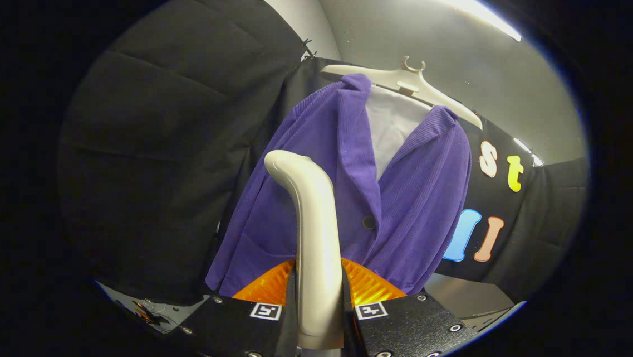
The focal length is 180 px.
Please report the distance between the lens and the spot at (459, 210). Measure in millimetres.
245 millimetres
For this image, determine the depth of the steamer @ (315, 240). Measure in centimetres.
11.2 centimetres
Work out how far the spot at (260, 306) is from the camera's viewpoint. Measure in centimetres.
6.2 centimetres
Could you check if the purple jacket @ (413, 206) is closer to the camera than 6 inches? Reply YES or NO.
NO
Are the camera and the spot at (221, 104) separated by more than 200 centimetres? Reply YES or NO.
NO
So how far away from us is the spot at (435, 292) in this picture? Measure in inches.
13.0 inches
